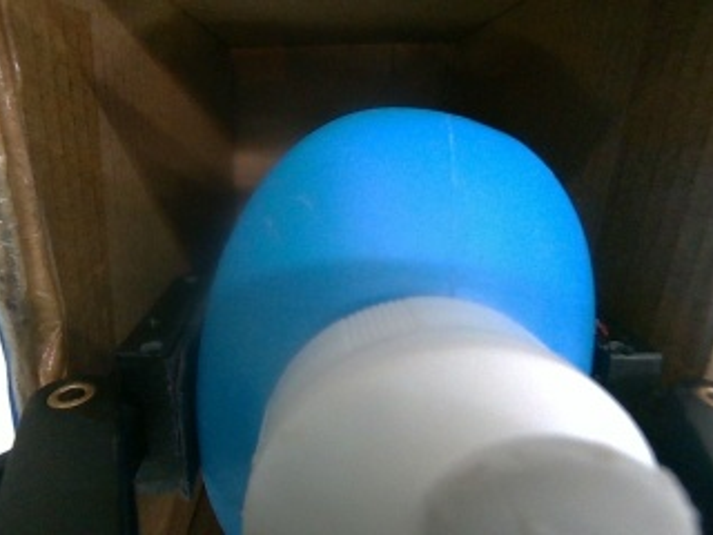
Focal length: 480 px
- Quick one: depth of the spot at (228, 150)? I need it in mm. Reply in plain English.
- 189 mm from the camera.
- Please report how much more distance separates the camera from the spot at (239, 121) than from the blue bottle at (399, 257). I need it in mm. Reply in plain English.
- Just about 134 mm.
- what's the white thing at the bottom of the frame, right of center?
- a bottle's cap or nozzle top
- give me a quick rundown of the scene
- A blue bottle with a white top is seen close up from above, with black gripper jaws on either side of it. Brown cardboard-like walls surround it, so it looks like the view is into a box. The far end of the box is in shadow.
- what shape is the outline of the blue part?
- It's a rounded oval with smooth, curved edges.
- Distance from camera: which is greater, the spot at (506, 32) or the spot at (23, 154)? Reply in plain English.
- The spot at (506, 32) is further.
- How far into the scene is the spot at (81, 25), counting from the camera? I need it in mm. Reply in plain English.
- Roughly 61 mm from the viewpoint.
